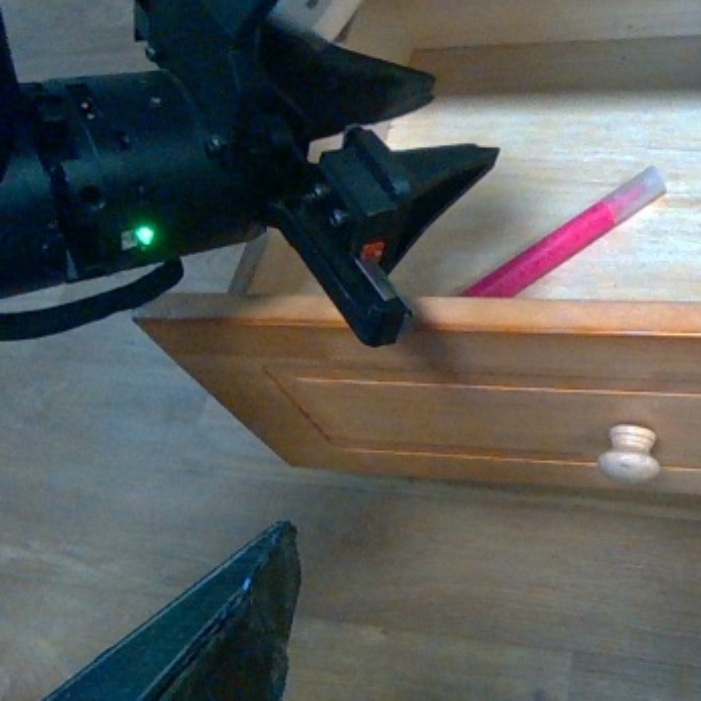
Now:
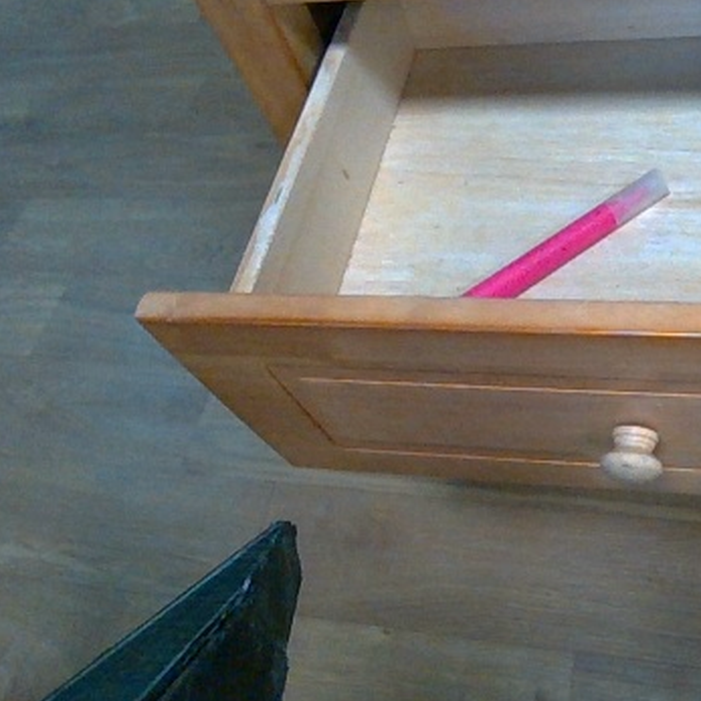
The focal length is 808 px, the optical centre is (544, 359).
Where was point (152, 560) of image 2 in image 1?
[151, 560]
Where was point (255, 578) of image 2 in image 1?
on the gripper
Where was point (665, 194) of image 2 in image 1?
[662, 193]
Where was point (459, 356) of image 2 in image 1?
[456, 356]
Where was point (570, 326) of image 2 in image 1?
[567, 325]
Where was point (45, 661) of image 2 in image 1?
[44, 662]
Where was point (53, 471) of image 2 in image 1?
[52, 472]
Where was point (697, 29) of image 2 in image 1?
[695, 28]
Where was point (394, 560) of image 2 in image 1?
[393, 560]
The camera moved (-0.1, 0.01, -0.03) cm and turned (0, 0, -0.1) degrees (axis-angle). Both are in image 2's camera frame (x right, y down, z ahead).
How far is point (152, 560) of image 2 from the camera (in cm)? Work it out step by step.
Same point in image 1: (151, 560)
Lens distortion: small
With the camera's turn undone = (151, 560) rotated by (0, 0, 0.1) degrees = (151, 559)
Disparity in x = 151 - 152 = -1 px, too small to triangulate
Depth by eye: about 68.5 cm
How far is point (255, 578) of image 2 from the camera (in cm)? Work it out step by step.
Same point in image 1: it moves with the camera, so can't triangulate
Depth by eye: about 8.5 cm
